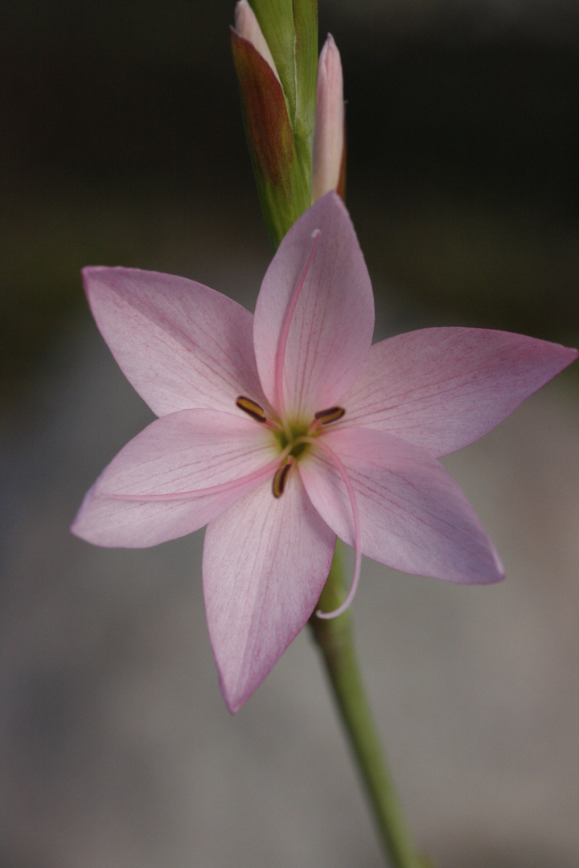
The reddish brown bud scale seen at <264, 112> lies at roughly 4.3 inches from the camera.
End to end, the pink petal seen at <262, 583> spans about 1.1 inches.
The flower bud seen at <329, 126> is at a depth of 4.6 inches.
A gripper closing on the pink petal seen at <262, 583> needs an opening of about 0.5 inches.
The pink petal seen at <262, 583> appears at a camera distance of 4.4 inches.
